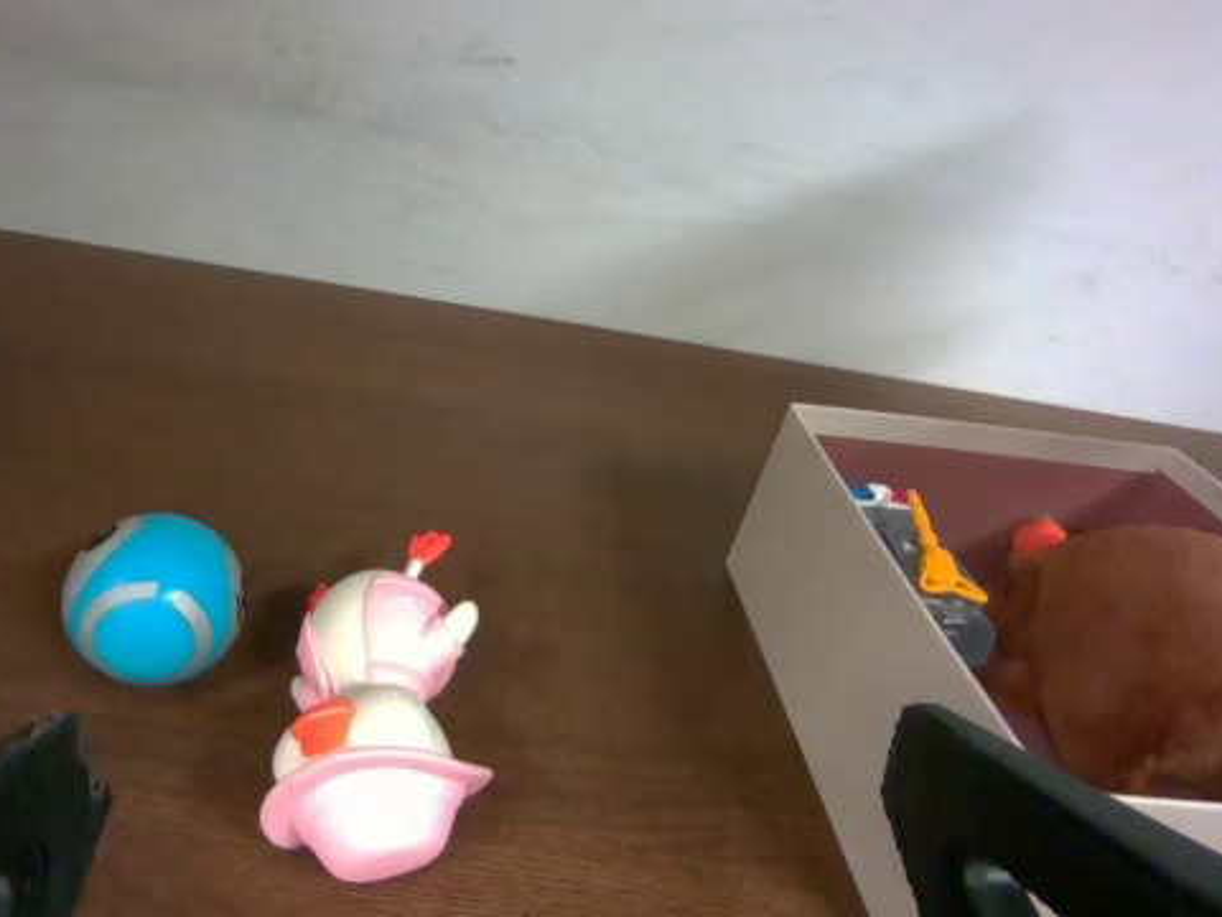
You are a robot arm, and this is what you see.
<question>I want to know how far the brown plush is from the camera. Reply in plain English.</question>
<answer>The depth is 0.301 m.</answer>
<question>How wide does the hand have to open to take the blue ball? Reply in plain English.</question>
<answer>Approximately 0.055 m.</answer>
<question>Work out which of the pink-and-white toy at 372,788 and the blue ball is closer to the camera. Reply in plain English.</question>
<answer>The closer one is the pink-and-white toy.</answer>
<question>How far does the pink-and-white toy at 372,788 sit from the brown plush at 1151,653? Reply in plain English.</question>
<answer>Somewhere around 0.286 m.</answer>
